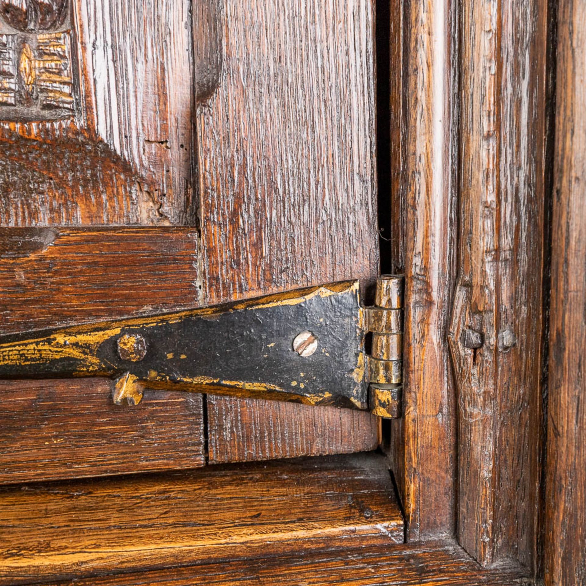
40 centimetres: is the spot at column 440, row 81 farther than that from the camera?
no
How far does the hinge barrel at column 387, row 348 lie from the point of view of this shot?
The depth of the hinge barrel at column 387, row 348 is 21.8 centimetres.
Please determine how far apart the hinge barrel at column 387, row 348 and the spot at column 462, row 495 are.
The hinge barrel at column 387, row 348 and the spot at column 462, row 495 sit about 5.8 centimetres from each other.
